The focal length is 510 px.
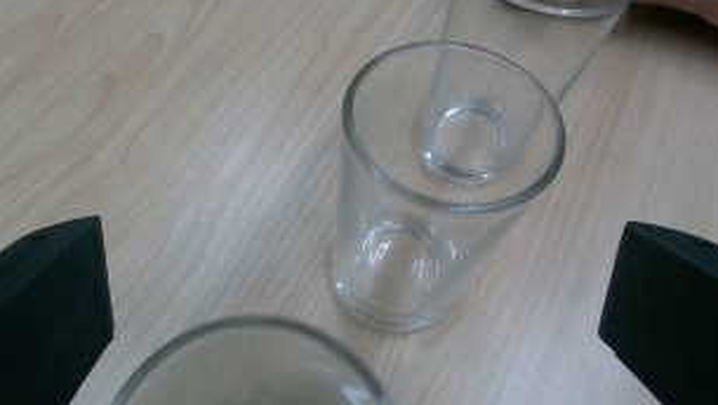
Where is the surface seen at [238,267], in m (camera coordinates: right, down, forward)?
(-0.057, 0.030, 0.235)

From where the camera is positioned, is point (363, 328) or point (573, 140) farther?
point (573, 140)

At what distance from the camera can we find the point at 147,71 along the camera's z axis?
0.966ft

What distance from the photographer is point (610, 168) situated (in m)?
0.29

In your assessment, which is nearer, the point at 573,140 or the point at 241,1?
the point at 573,140

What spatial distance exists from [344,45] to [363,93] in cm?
17.5

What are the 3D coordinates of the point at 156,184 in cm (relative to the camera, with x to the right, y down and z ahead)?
(-10.4, -0.9, 25.4)

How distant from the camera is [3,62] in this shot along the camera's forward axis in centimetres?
28.7

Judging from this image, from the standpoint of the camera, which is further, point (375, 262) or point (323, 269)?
point (323, 269)

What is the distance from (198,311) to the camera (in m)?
0.22

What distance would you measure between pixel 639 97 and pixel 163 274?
28.7 cm

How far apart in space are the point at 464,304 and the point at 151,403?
0.466 feet

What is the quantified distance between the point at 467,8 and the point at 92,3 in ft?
0.83

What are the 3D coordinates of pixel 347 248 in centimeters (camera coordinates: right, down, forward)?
(-0.5, 1.7, 18.7)

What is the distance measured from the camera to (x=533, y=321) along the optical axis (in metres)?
0.24

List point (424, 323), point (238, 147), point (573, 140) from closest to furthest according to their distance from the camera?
point (424, 323), point (238, 147), point (573, 140)

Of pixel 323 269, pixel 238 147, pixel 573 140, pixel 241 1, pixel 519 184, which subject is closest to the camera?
pixel 519 184

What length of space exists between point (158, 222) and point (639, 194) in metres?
0.25

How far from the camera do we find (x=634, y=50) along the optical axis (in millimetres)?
342

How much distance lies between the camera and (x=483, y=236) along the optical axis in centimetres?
15.3

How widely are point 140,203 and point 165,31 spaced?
126 millimetres

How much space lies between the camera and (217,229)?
24.4 centimetres

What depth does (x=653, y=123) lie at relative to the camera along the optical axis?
1.018 ft
